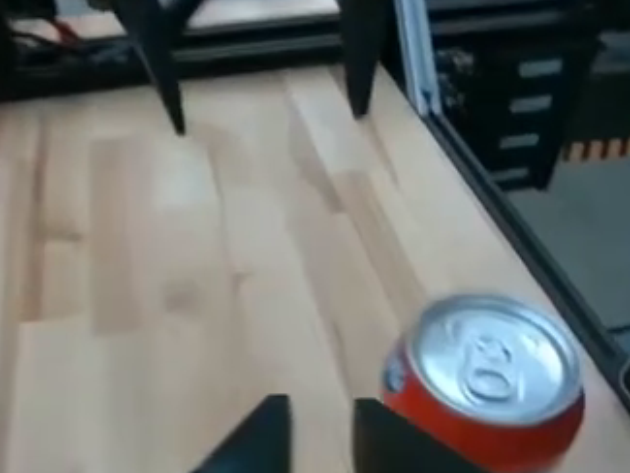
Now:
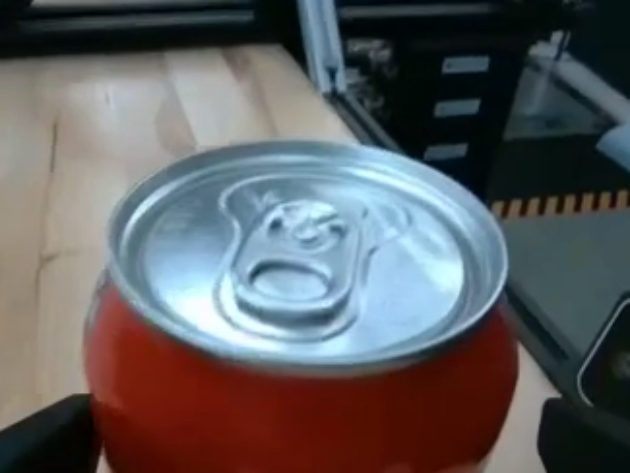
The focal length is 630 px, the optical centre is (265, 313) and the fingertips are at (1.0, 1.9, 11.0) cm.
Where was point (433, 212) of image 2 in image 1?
[548, 336]
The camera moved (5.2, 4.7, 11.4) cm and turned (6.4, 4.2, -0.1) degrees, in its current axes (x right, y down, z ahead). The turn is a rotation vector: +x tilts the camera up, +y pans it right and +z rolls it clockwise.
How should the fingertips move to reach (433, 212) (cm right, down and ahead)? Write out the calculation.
In image 1: (548, 336)
Lens distortion: small
Without the rotation = (548, 336) rotated by (-6.4, -4.2, 0.1) degrees = (497, 406)
Disparity in y = 406 - 212 = 194 px
Pixels from centre = 406 - 313 = 93 px
Depth = (focal length * move down - pixels from centre * move ahead) / disparity = (630 * 4.7 - 93 * 11.4) / 194 = (2961 - 1060.2) / 194 = 1900.8 / 194 = 9.8 cm
Right of the camera = (x - centre x) * depth / focal length = (433 - 265) * 9.8 / 630 = 2.6 cm
Down from the camera = (y - centre y) * depth / focal length = (212 - 313) * 9.8 / 630 = -1.6 cm
Offset = (right, down, depth) - fingertips = (2.6, -1.6, 9.8) - (1.0, 1.9, 11.0) = (1.6, -3.5, -1.2) cm
Between the fingers? no
